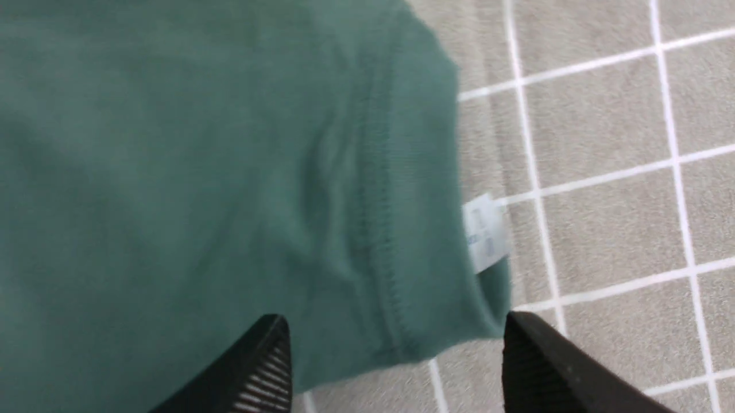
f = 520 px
Prompt: What depth would a depth sensor at the camera report for point (449,51)?
Response: approximately 0.182 m

Prompt: Estimate the camera's range to point (581,295).
Response: approximately 0.188 m

Prompt: Camera-to-small white label @ (485,233) range?
Response: approximately 0.185 m

Prompt: Work out how far point (650,30) is from the camera's viewpoint.
Response: approximately 0.180 m

Prompt: the depth at point (545,84)?
Response: approximately 0.183 m

Prompt: Is point (202,374) in front of point (594,152), as seen from the camera?
Response: yep

